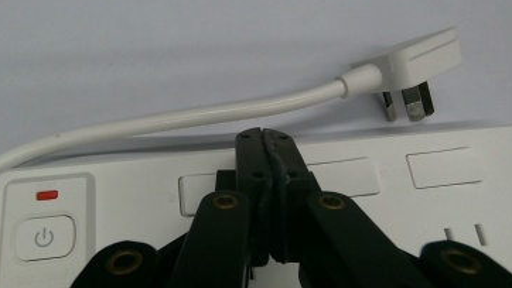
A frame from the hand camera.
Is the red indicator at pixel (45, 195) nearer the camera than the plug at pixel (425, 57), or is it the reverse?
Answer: The red indicator
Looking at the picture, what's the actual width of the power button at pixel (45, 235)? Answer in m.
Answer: 0.018 meters
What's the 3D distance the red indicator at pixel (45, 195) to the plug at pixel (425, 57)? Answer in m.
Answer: 0.151 meters
